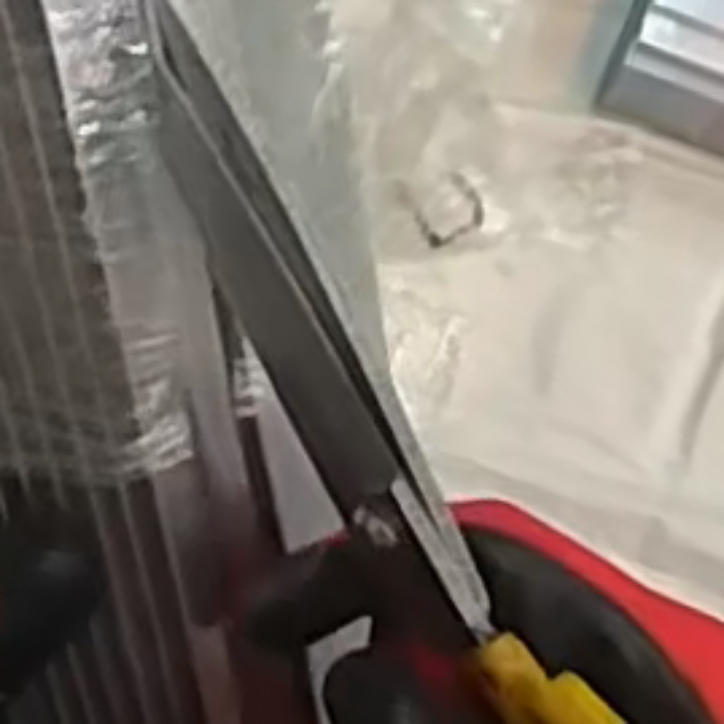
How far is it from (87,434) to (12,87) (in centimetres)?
7.1

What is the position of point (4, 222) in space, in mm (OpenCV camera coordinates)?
(-66, -26, 284)

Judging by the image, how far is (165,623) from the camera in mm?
321

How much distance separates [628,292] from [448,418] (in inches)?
5.14

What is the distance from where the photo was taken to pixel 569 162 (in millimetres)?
896

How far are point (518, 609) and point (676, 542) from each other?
1.873ft

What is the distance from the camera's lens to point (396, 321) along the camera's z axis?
0.831 metres

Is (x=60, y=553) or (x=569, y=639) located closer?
(x=569, y=639)

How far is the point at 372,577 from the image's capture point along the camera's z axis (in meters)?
0.301

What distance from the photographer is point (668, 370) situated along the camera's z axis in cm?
86.8

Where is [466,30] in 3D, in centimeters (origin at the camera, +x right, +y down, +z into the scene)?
(5.7, -18.2, 87.2)

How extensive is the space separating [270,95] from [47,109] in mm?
51

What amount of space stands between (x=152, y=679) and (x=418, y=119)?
0.540 meters

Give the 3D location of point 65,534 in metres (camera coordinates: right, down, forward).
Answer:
(-0.060, 0.035, 0.315)

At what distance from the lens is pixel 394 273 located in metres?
0.839

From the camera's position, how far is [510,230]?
86.0cm

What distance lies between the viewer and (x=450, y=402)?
2.728 feet

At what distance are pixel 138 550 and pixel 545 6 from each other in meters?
0.673

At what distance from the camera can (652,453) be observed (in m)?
0.851
